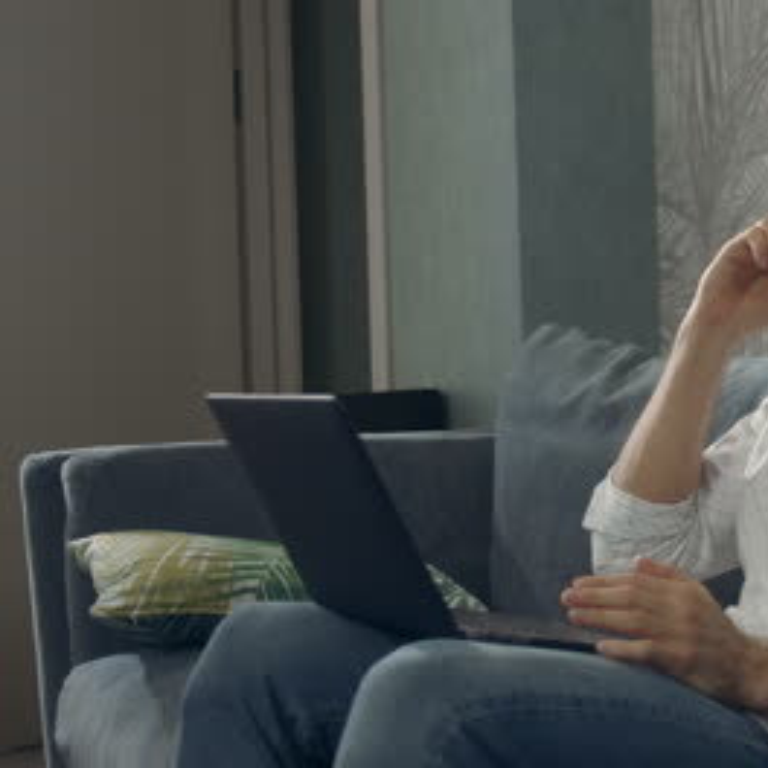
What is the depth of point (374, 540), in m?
2.67
